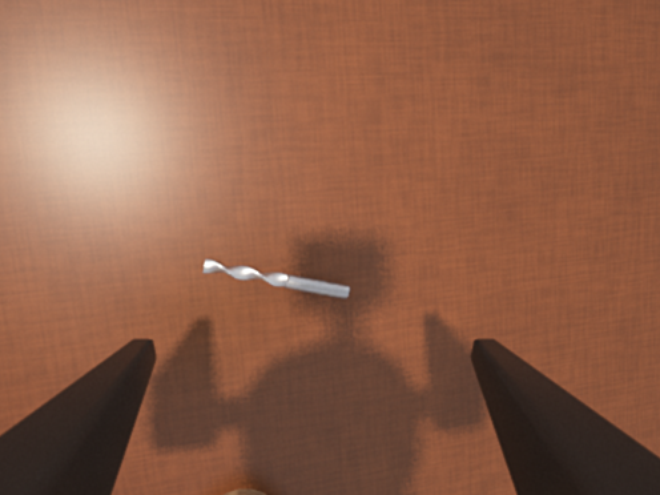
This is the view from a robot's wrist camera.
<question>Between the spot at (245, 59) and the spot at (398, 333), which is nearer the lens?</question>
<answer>spot at (245, 59)</answer>
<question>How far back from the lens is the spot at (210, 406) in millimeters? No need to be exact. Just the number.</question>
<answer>211</answer>
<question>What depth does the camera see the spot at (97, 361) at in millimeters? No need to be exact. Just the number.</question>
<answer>196</answer>
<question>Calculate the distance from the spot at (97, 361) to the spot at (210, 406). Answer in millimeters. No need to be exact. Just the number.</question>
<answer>54</answer>
